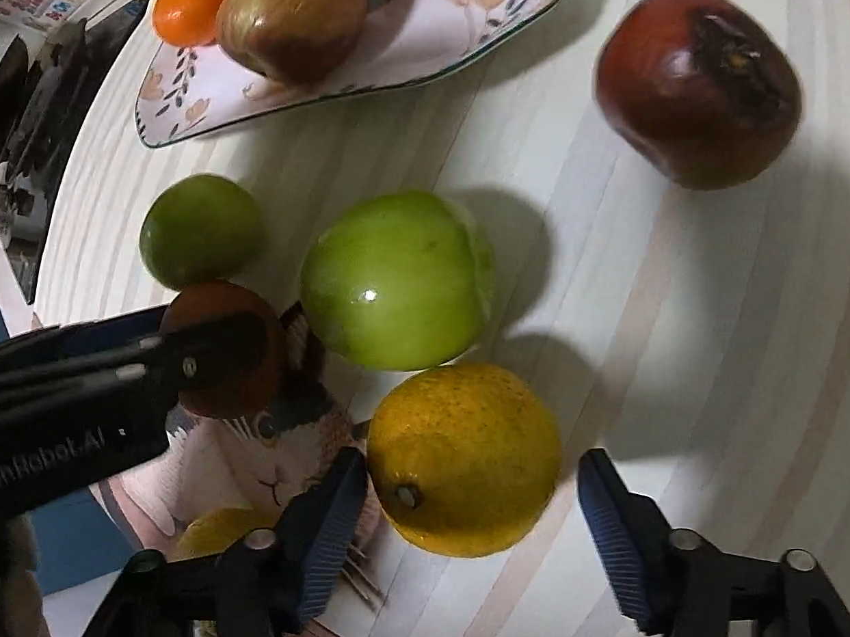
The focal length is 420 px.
[request] With scissors working up from the picture's bottom, which of the green apple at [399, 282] or the lemon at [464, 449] do they reach first?
[reply] The lemon.
[request] If a scanner read this picture from top to bottom, which of the green apple or the lemon would get scanned last?
[reply] The lemon.
